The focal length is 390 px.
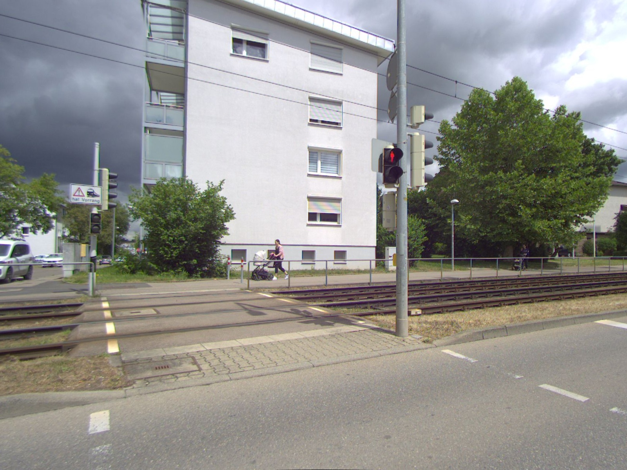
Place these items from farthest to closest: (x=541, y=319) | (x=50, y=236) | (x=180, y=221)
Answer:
1. (x=50, y=236)
2. (x=180, y=221)
3. (x=541, y=319)

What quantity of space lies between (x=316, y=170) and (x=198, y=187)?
6.36m

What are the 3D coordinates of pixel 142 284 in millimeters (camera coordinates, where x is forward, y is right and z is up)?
(12726, -5540, -1546)

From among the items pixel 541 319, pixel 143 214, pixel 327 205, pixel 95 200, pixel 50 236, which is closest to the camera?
pixel 541 319

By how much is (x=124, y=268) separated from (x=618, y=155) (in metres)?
34.0

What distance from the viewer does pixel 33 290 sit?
10974mm

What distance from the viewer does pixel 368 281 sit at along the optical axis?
1511 centimetres

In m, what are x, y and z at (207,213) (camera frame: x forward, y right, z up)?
(15.57, -4.23, 0.82)

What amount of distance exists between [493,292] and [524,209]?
13085mm

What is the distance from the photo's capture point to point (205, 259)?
16438 mm

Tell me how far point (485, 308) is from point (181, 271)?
11.4 m

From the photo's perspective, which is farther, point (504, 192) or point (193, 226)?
point (504, 192)

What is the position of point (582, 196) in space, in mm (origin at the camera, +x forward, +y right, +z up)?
(25868, 18417, 2505)

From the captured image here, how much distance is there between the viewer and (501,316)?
7292mm

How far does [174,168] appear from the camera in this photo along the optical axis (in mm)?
19128

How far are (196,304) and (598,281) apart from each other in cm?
1662

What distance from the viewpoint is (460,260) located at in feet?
90.4

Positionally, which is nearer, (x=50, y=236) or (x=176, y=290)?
(x=176, y=290)

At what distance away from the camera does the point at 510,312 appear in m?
7.84

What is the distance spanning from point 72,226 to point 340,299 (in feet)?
206

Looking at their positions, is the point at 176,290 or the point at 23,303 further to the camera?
the point at 176,290

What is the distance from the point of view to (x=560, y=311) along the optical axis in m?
7.84

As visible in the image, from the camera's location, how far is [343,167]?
2156cm
